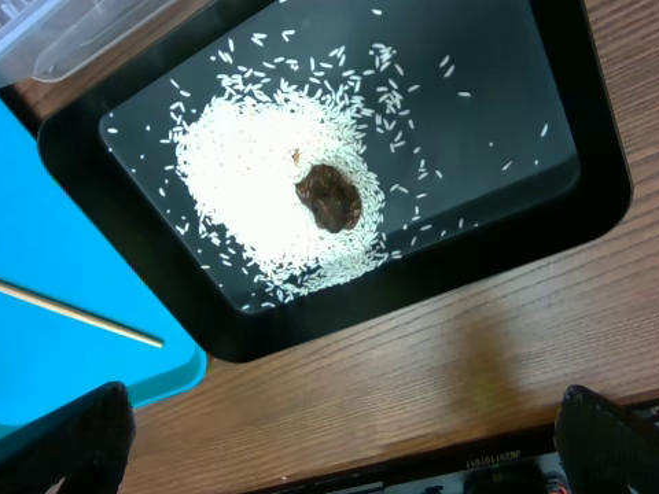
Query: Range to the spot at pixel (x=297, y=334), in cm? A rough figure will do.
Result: 30 centimeters
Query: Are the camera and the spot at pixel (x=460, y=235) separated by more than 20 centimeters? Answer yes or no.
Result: Yes
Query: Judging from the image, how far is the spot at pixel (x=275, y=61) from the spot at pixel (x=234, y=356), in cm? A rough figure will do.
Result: 19 centimeters
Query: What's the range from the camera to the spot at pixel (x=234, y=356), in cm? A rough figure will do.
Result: 31 centimeters
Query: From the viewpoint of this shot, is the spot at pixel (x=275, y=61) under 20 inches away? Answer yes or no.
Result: Yes
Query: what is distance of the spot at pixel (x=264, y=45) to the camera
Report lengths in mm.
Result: 234 millimeters
